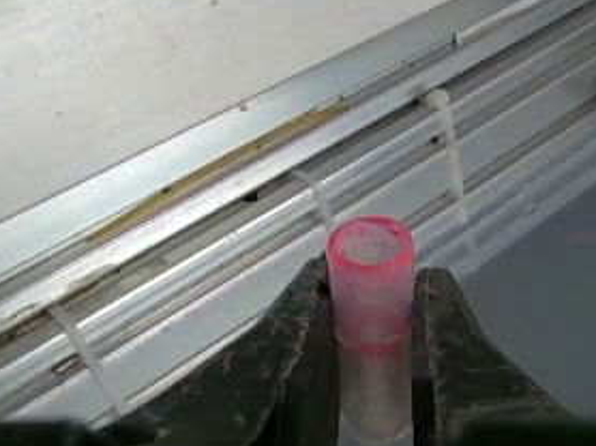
width check, the pink pen cap vs 2.5 centimeters: is it wider
Answer in JSON.
=> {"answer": false}
What's the physical length of the pink pen cap in cm? Answer in JSON.
=> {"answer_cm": 2.0}
